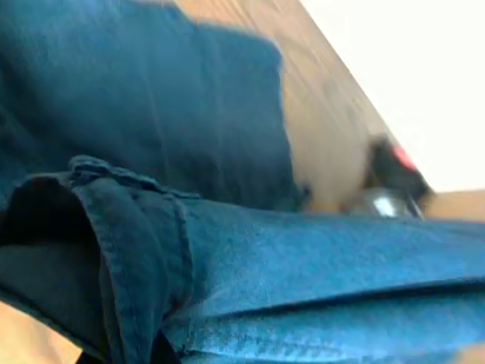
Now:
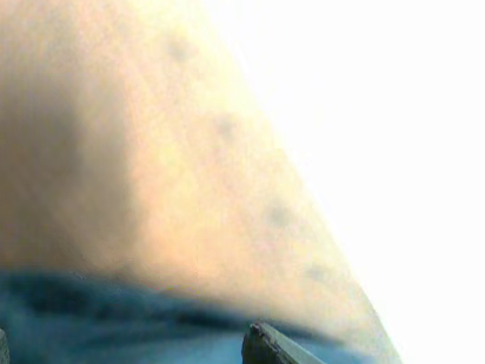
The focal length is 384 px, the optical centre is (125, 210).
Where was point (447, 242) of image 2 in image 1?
out of view
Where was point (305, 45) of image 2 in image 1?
out of view
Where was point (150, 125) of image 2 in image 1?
out of view
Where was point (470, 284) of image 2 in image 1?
out of view
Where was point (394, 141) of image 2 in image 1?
out of view
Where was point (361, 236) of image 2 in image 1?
out of view
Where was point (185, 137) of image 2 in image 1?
out of view
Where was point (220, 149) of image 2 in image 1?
out of view
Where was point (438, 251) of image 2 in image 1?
out of view
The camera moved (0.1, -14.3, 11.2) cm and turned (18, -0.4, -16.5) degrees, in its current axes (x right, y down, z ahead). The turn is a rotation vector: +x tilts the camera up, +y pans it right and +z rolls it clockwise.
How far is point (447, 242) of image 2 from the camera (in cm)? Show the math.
Same point in image 1: out of view, so can't triangulate
Depth by eye ≈ 42.3 cm
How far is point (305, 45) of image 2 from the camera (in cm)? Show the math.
Same point in image 1: out of view, so can't triangulate
Depth by eye ≈ 36.6 cm
